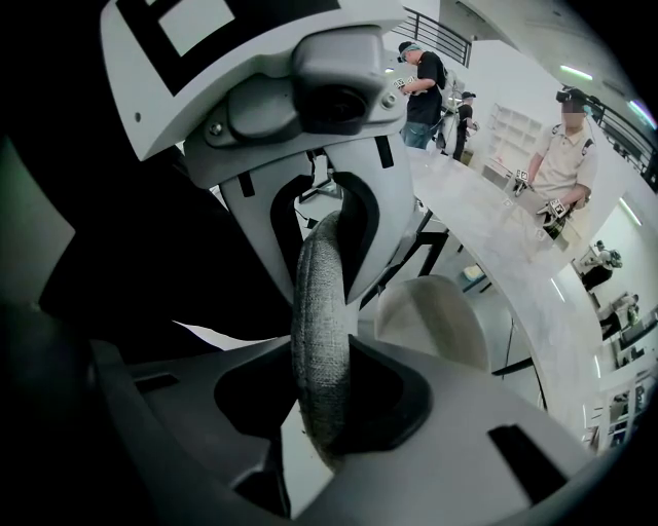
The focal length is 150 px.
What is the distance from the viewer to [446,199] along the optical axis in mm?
295

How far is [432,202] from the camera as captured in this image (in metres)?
0.276
